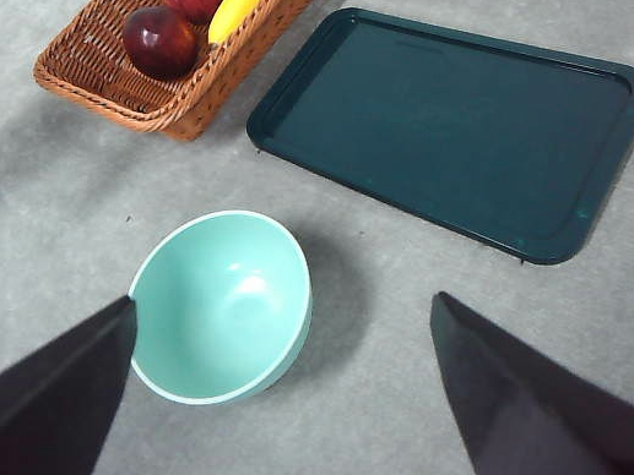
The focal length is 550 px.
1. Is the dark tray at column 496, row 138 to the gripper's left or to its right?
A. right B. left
A
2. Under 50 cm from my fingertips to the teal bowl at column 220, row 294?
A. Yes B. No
A
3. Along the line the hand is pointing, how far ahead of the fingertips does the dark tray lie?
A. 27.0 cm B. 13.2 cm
A
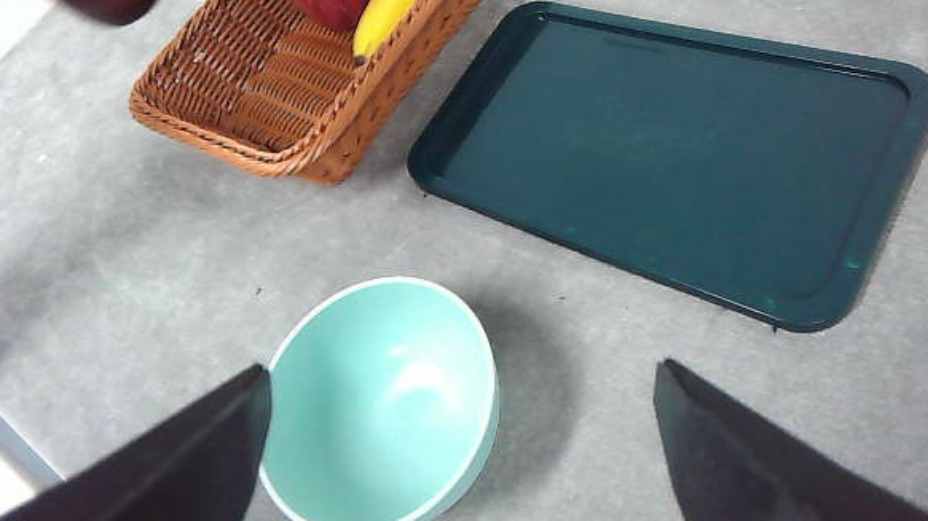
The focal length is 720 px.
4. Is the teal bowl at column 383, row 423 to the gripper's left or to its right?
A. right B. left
B
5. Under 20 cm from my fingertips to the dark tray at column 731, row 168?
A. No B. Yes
A
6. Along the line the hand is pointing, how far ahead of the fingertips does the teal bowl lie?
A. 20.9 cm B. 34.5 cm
A
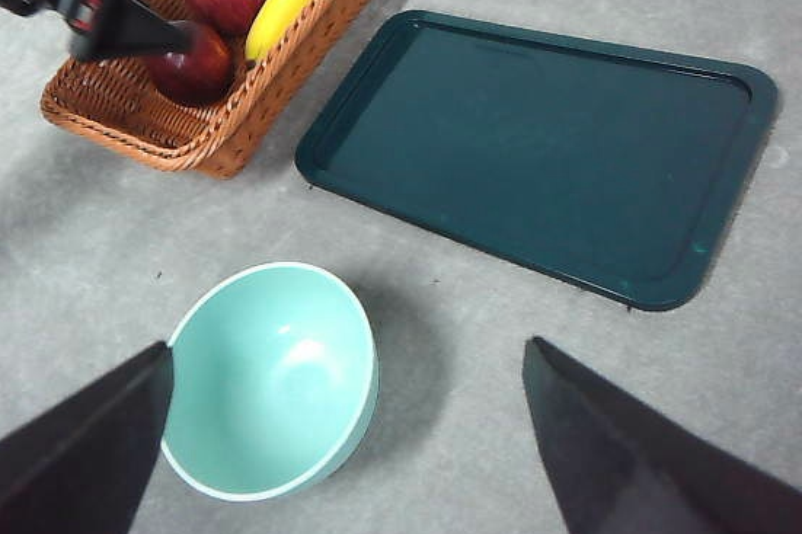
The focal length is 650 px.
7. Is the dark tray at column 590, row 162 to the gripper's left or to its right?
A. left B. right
B
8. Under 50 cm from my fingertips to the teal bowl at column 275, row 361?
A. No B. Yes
B
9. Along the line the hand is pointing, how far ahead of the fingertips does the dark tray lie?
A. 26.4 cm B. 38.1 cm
A
